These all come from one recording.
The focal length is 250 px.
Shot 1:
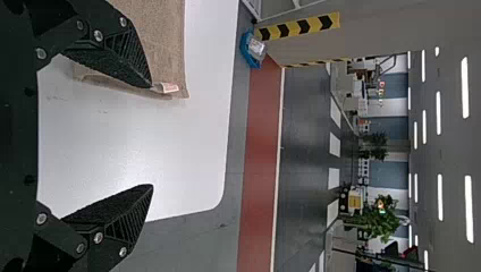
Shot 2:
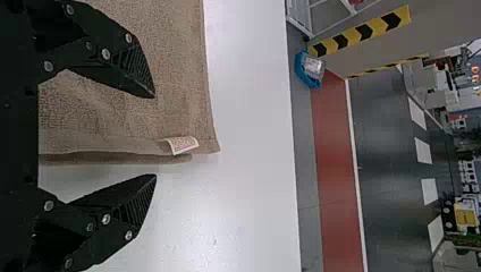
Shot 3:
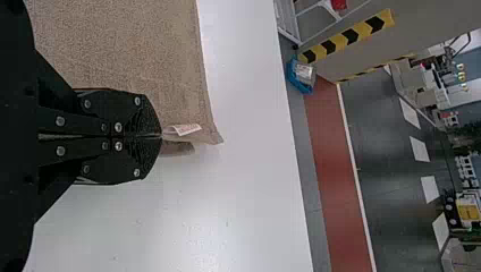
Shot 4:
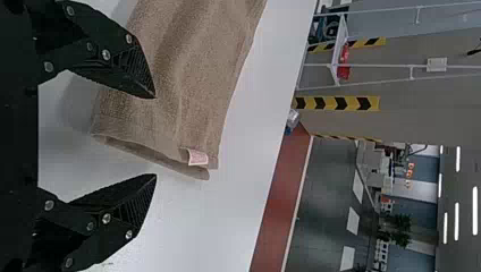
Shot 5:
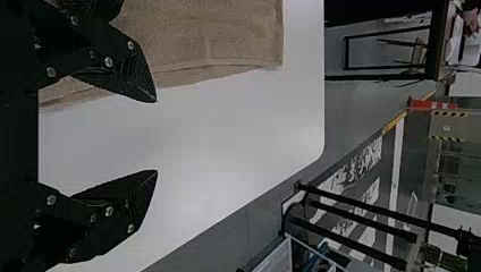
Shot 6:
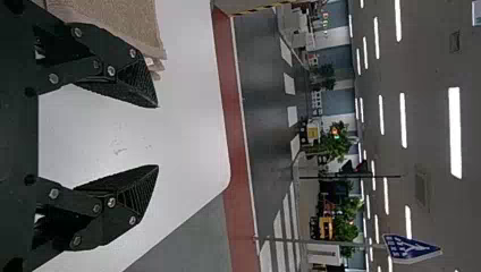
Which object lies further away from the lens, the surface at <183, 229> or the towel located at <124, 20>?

The surface at <183, 229>.

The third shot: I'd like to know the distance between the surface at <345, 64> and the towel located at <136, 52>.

8.2 feet.

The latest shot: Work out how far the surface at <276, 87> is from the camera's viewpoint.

18.1 feet.

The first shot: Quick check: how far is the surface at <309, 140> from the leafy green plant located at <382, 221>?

17.0 feet.

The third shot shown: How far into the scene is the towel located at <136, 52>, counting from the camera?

0.8 feet.

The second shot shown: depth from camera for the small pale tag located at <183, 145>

0.8 feet.

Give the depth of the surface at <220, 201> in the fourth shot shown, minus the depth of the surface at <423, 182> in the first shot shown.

-28.8 feet.

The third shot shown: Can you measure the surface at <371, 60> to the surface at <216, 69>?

8.2 feet.

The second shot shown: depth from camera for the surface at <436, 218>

19.6 feet.

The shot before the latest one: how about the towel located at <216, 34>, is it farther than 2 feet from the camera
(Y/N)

N.

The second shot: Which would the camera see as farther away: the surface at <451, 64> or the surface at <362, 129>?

The surface at <451, 64>.

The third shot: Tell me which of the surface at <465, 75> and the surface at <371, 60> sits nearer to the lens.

The surface at <371, 60>.

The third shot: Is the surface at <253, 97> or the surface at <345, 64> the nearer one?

The surface at <253, 97>.

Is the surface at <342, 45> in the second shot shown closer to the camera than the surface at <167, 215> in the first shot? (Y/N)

N.

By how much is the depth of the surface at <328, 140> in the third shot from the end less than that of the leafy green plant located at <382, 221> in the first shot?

12.4 feet.

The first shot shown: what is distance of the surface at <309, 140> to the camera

15.1 feet.

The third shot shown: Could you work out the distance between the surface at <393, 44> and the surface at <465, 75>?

40.2 feet.

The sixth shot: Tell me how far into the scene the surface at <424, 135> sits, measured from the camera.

14.8 feet.

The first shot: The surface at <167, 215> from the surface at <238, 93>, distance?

6.3 feet.

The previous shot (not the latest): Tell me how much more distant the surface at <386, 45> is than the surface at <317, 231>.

4.5 feet.

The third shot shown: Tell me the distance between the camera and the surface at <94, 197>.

0.6 feet.

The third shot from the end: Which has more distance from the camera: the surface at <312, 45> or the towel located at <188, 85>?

The surface at <312, 45>.

